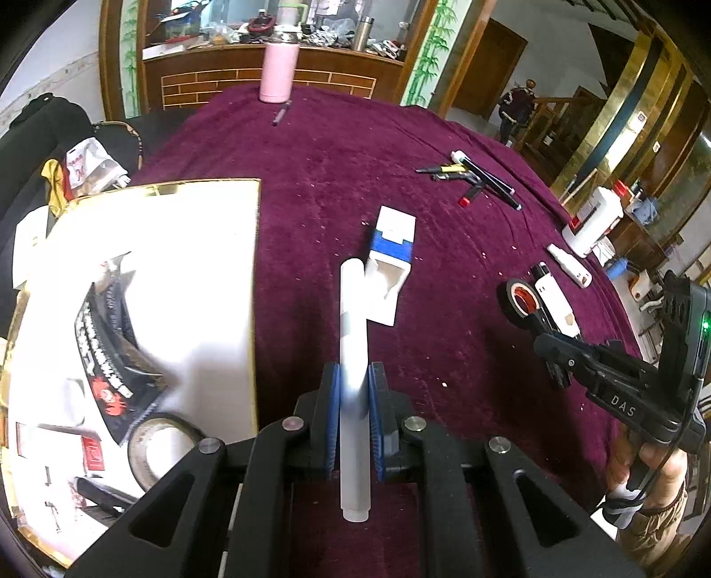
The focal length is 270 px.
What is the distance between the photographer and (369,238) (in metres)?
0.279

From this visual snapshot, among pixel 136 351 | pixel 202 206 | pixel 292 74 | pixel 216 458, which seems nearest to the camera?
pixel 216 458

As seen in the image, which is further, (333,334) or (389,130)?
(389,130)

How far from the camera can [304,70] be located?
32.21 inches

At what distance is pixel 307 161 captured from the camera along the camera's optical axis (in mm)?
336

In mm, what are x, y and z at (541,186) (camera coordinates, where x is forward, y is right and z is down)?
(564, 506, -304)

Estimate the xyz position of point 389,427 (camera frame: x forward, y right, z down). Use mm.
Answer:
(77, 11, 40)

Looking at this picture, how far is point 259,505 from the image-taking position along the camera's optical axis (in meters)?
0.046

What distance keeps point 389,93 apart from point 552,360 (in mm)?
1289

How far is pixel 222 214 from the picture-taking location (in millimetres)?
231

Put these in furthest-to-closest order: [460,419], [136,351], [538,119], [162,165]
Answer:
[538,119] → [162,165] → [460,419] → [136,351]

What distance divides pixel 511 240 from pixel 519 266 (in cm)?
5.5

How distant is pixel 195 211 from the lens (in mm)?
220

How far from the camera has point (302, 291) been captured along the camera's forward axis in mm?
224

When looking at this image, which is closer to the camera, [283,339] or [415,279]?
[283,339]

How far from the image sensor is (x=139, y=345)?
15.4 cm

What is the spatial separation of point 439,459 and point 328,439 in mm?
33

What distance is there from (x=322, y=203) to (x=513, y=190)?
1.330 ft

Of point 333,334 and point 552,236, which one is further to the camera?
point 552,236

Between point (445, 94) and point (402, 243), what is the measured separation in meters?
1.306

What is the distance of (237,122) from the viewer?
1.204 ft

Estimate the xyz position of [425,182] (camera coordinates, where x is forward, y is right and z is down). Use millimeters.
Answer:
(380, 109, -178)

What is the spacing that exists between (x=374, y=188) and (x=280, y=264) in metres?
0.179
